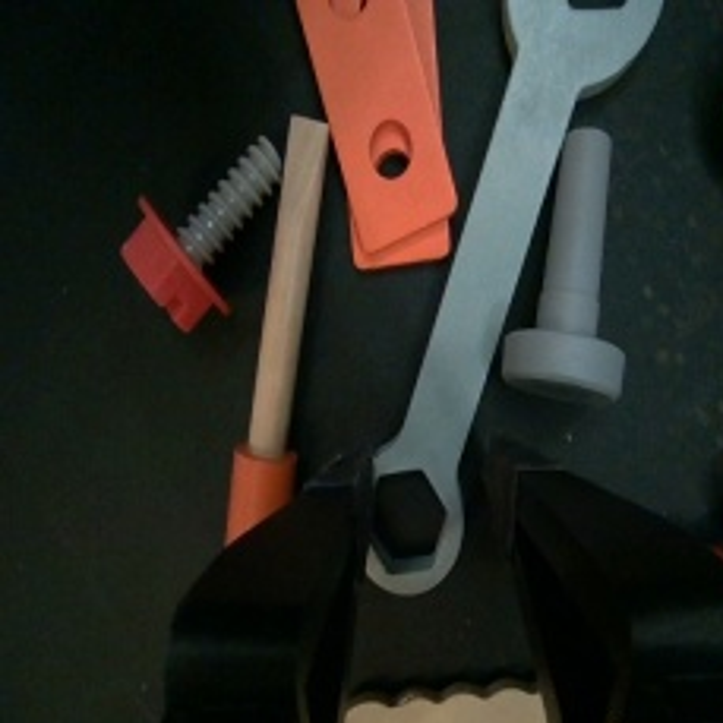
The estimated width of the pale bare-wood handle at column 307, row 149 is 1.1 cm.
The actual distance between the pale bare-wood handle at column 307, row 149 and the wrench at column 563, row 55 is close to 7.5 cm.
